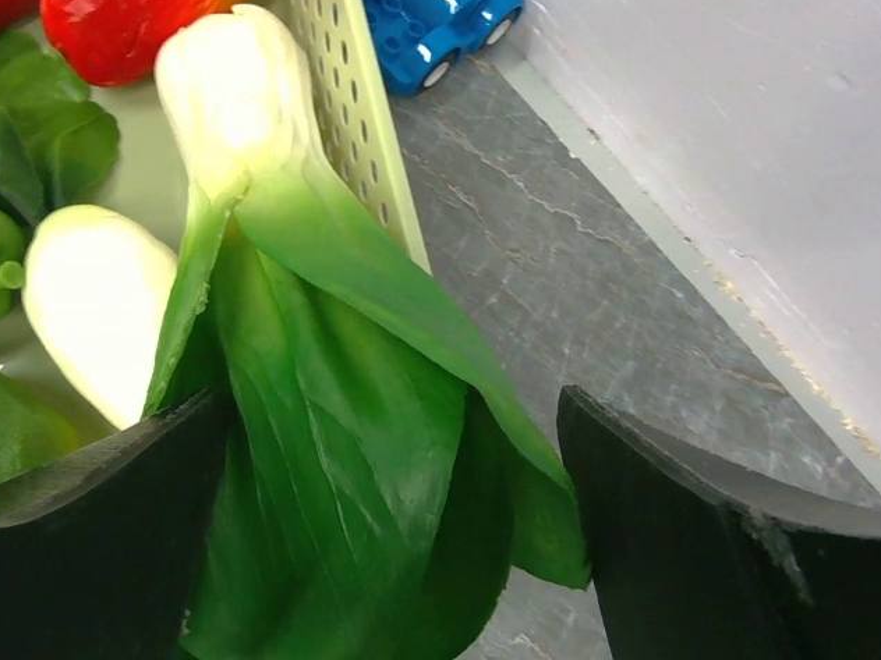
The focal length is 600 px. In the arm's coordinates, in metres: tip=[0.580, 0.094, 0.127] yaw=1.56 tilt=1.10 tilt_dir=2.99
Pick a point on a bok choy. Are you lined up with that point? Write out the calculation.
Bok choy: at (397, 489)
Going straight down, the gripper lands at: (390, 395)
Error right in the picture ≈ -0.006 m
Error up in the picture ≈ -0.021 m
Picture right, in the arm's axes = (cos(yaw), sin(yaw)) = (cos(1.56), sin(1.56)) = (0.011, 1.000)
Picture up, in the arm's axes = (-sin(yaw), cos(yaw)) = (-1.000, 0.011)
Move = error right · picture right + error up · picture up = -0.006 · (0.011, 1.000) + (-0.021) · (-1.000, 0.011) = (0.021, -0.006) m
Goal = tip + move = (0.580, 0.094) + (0.021, -0.006) = (0.601, 0.088) m
Distance to move = √(0.021² + (-0.006)²) = 0.022 m
Lined up (within 0.02 m)? 0.022 ≥ 0.02, so no
